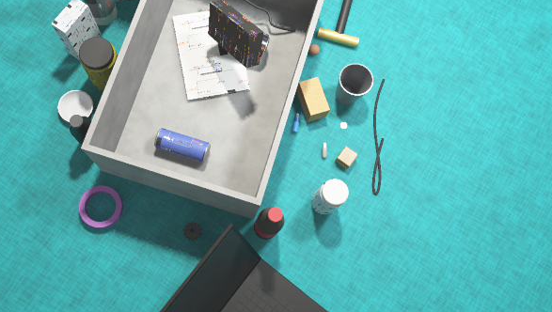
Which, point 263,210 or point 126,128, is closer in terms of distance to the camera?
point 263,210

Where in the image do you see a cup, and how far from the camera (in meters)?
(354, 83), 1.434 meters

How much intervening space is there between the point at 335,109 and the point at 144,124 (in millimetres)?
500

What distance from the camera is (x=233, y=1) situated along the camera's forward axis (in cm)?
147.5

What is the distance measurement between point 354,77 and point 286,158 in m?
0.276

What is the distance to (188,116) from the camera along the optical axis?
4.530 feet

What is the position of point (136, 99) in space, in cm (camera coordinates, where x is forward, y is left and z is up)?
(137.7, 36.2, 14.9)

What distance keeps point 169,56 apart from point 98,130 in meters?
0.353

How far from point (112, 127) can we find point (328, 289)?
65.2 centimetres

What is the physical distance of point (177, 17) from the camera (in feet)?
4.705

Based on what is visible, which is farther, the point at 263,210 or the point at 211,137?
the point at 211,137

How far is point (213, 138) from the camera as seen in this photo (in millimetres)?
1373

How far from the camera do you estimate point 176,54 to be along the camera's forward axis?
4.658 ft

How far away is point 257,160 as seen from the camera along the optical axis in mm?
1371

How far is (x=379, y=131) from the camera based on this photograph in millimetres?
1428

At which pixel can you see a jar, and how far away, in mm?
(98, 60), 1240 mm

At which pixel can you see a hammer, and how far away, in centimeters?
(346, 4), 148.2 centimeters

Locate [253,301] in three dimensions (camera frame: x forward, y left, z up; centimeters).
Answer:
(127.4, 5.4, -34.6)

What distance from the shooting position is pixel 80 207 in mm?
1273
